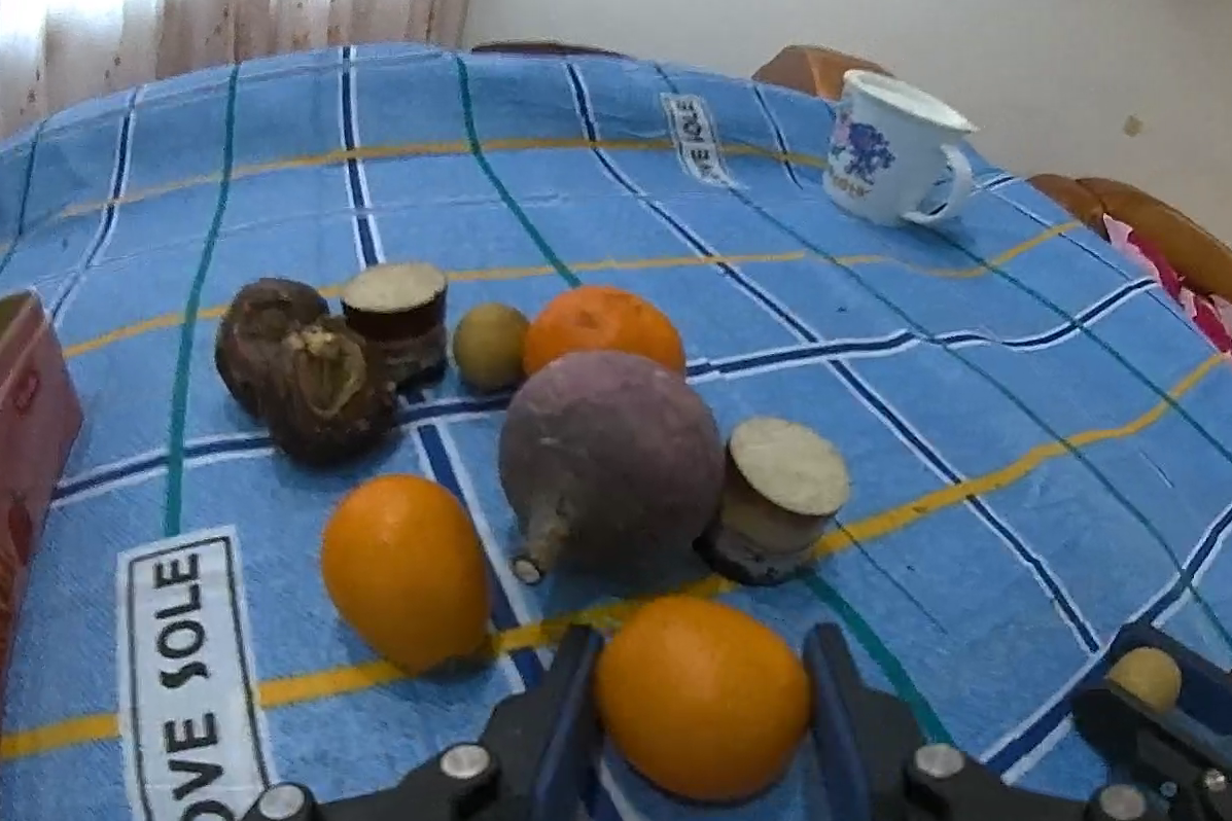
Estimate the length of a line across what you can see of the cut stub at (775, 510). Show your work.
True size ≈ 4.3 cm
Endpoints: (752, 585), (802, 425)
Size in pixels = √((802 − 752)² + (585 − 425)²) = 168 px
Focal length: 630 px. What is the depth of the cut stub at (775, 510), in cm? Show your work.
Distance from the camera = focal length × true size ÷ size in pixels = 630 × 4.3 ÷ 168 = 16.1 cm
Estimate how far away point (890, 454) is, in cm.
20.8
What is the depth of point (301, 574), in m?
0.123
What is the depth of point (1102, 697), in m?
0.138
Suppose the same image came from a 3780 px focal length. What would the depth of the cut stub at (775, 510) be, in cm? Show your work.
Distance from the camera = focal length × true size ÷ size in pixels = 3780 × 4.3 ÷ 168 = 96.8 cm
